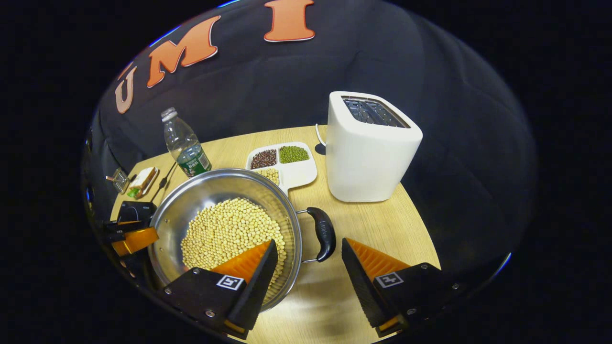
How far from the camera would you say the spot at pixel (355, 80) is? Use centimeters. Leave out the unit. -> 40
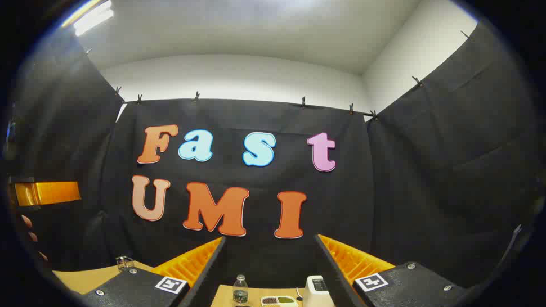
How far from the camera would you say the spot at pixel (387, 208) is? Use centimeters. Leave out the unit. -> 78
